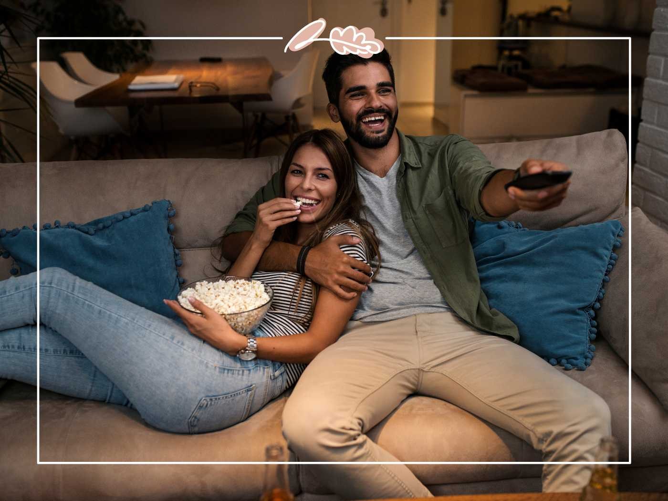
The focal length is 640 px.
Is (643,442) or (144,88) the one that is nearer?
(643,442)

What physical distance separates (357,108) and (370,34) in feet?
1.12

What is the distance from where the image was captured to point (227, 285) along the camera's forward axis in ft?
4.64

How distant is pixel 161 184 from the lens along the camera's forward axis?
1806 millimetres

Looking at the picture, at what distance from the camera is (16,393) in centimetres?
150

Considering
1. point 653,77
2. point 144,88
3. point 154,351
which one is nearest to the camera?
point 154,351

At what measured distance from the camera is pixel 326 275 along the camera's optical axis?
146cm

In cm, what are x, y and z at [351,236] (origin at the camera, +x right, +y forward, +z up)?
(4, 151, 3)

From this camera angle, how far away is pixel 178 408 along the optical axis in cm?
129

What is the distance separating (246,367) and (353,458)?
0.30 m

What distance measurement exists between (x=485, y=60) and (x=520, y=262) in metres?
6.43

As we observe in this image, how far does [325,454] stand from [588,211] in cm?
100

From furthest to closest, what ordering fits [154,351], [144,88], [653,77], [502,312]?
1. [144,88]
2. [653,77]
3. [502,312]
4. [154,351]

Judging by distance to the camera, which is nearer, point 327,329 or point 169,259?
point 327,329

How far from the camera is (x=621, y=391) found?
1.40 m

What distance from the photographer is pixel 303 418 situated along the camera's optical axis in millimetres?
1253

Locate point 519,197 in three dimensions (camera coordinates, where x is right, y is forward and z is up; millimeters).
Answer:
(308, 1062, 88)

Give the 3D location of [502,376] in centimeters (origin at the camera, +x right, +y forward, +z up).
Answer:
(36, 134, -26)

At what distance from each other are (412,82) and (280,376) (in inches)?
228

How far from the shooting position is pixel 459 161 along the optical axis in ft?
5.16

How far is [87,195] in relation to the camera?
1.77 meters

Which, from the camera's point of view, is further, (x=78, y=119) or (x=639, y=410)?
(x=78, y=119)

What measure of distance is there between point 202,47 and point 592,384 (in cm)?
524
